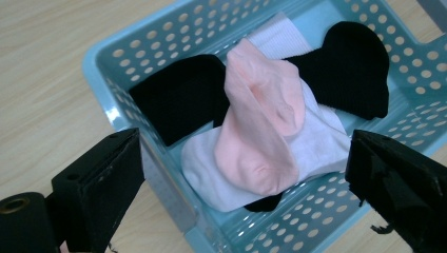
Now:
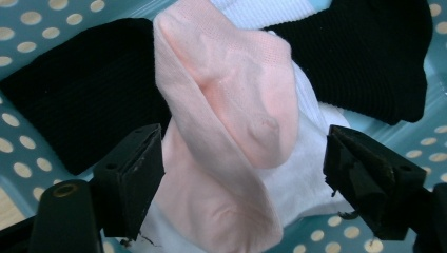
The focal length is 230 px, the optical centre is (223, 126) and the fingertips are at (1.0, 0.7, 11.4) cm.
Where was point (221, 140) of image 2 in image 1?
[261, 118]
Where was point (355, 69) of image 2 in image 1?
[339, 83]
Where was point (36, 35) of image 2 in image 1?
[155, 63]
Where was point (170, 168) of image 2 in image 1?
[227, 141]
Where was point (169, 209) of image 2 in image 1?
[225, 168]
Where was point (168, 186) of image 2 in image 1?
[224, 153]
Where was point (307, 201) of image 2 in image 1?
[313, 164]
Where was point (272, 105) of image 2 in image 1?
[289, 99]
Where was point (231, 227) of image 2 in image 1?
[266, 177]
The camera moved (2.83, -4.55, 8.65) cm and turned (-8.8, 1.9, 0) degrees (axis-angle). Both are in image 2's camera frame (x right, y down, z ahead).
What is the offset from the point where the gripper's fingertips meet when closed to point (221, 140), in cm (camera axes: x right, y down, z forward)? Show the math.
Same point in image 1: (261, 118)
Lens distortion: small
Corrected for the turn = (261, 118) rotated by (8.8, -1.9, 0) degrees = (254, 82)
Disparity in y = 82 - 140 = -58 px
Pixels from centre = 82 - 126 = -44 px
Depth = (focal length · move down - pixels from centre · move ahead) / disparity = (230 · (-4.55) - (-44) · 8.65) / (-58) = (-1046.5 - (-380.6)) / (-58) = -665.9 / (-58) = 11.5 cm
Right of the camera = (x - centre x) · depth / focal length = (221 - 223) · 11.5 / 230 = -0.1 cm
Down from the camera = (y - centre y) · depth / focal length = (140 - 126) · 11.5 / 230 = 0.7 cm
Offset = (right, down, depth) - fingertips = (-0.1, 0.7, 11.5) - (1.0, 0.7, 11.4) = (-1.1, 0.0, 0.1) cm
Between the fingers? yes
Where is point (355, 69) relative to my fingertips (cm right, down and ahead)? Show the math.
Same point in image 1: (339, 83)
Lens distortion: small
Corrected for the turn = (339, 83) rotated by (8.8, -1.9, 0) degrees = (334, 46)
Disparity in y = 46 - 69 = -23 px
Pixels from centre = 46 - 126 = -80 px
Depth = (focal length · move down - pixels from centre · move ahead) / disparity = (230 · (-4.55) - (-80) · 8.65) / (-23) = (-1046.5 - (-692)) / (-23) = -354.5 / (-23) = 15.4 cm
Right of the camera ≈ 9.0 cm
Down from the camera ≈ -3.9 cm
Offset = (right, down, depth) - fingertips = (9.0, -3.9, 15.4) - (1.0, 0.7, 11.4) = (8.0, -4.6, 4.0) cm
Between the fingers? no
